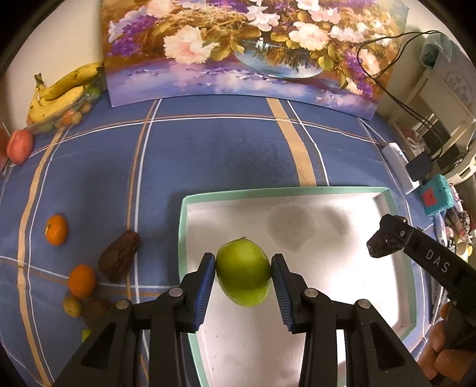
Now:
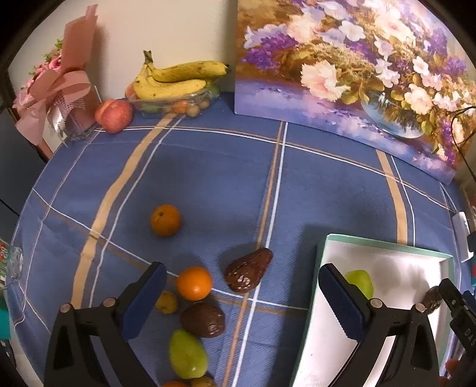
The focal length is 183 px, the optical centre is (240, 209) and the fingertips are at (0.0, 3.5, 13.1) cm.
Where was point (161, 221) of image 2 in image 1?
[49, 232]
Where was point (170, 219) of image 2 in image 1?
[55, 227]
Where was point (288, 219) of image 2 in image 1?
[153, 194]
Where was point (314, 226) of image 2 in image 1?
[181, 192]
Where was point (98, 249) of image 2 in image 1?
[25, 275]
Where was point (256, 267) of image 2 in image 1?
[121, 250]
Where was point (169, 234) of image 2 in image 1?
[61, 242]
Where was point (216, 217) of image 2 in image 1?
[92, 213]
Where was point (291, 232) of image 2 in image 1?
[159, 205]
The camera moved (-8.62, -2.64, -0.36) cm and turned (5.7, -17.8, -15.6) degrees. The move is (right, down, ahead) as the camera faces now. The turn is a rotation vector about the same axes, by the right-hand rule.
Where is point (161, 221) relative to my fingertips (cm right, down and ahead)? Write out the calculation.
Match in image 1: (49, 232)
Lens distortion: too large to triangulate
Depth by eye ≈ 18.6 cm
Right of the camera ≈ -8.7 cm
Down from the camera ≈ 1.3 cm
Offset = (right, down, depth) - fingertips = (-8.7, 1.3, 18.6) - (0.0, 3.5, 13.1) = (-8.7, -2.2, 5.5) cm
If I closed now, would that point be between the fingertips? no
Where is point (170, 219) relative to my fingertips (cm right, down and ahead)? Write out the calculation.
Match in image 1: (55, 227)
Lens distortion: too large to triangulate
Depth by eye ≈ 18.9 cm
Right of the camera ≈ -7.7 cm
Down from the camera ≈ 1.1 cm
Offset = (right, down, depth) - fingertips = (-7.7, 1.1, 18.9) - (0.0, 3.5, 13.1) = (-7.7, -2.4, 5.8) cm
If I closed now, would that point be between the fingertips? no
